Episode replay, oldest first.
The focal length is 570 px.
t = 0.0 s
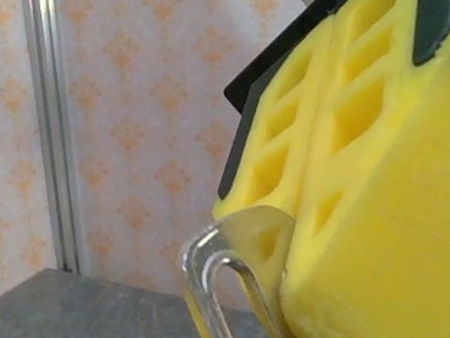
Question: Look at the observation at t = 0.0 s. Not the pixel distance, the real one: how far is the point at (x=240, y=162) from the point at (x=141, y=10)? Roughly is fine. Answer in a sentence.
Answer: It comes to 717 millimetres.

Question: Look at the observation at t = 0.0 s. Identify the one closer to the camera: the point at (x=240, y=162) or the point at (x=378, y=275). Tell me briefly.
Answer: The point at (x=378, y=275), it seems.

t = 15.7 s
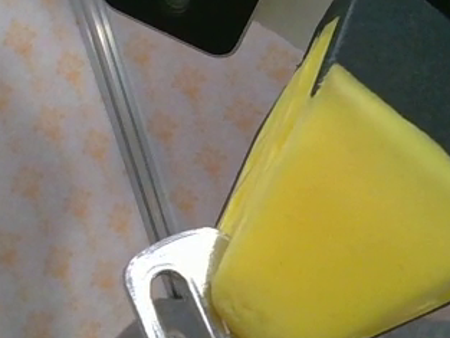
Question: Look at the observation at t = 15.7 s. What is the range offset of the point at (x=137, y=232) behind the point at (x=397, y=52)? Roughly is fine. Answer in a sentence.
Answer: The gap is 843 millimetres.

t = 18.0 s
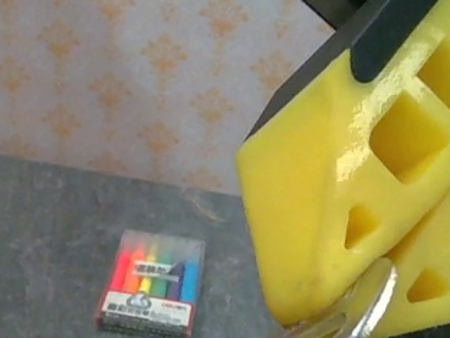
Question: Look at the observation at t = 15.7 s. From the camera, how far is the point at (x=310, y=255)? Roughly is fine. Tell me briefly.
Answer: 77 millimetres, roughly.

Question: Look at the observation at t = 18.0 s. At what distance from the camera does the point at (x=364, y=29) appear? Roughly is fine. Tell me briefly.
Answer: About 86 millimetres.

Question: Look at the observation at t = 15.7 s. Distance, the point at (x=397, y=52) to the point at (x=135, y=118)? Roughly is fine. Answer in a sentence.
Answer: My estimate is 824 millimetres.

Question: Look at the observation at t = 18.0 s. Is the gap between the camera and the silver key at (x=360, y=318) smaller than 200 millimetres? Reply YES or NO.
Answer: YES

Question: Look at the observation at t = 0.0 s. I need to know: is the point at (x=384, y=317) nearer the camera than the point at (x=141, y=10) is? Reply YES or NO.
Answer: YES

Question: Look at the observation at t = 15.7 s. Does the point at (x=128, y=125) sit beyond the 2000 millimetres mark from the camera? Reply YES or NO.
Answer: NO

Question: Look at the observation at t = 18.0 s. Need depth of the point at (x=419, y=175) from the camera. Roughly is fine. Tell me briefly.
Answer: 86 millimetres or so.

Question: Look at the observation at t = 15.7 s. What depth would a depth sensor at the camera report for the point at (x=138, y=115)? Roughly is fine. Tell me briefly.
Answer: About 898 millimetres from the camera.

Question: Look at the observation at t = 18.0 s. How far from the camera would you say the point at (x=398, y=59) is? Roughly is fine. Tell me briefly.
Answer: Estimated at 86 millimetres.

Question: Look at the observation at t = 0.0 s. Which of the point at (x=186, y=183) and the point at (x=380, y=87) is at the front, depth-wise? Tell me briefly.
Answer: The point at (x=380, y=87), it seems.

